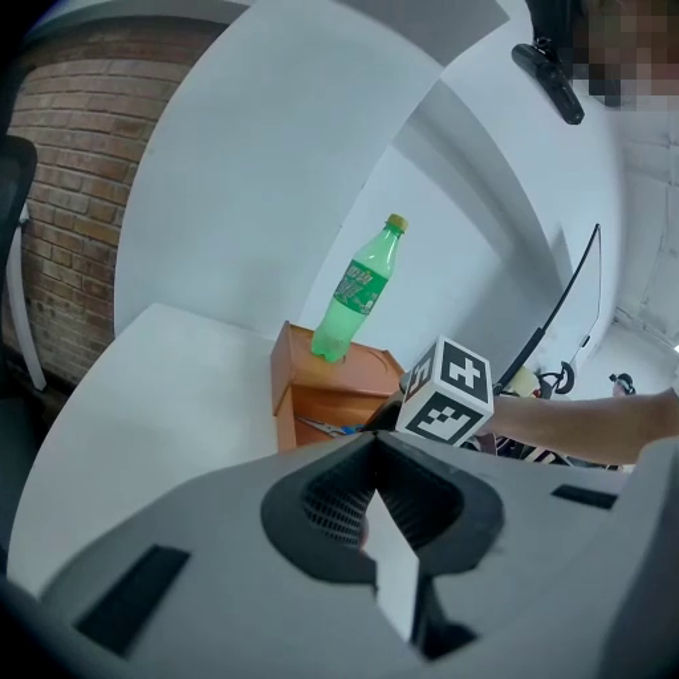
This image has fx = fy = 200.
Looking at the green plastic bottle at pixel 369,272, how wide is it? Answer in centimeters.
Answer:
5.6 cm
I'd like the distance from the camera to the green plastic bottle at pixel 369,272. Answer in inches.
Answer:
10.2 in
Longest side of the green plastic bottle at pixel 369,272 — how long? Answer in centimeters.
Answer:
23.1 cm
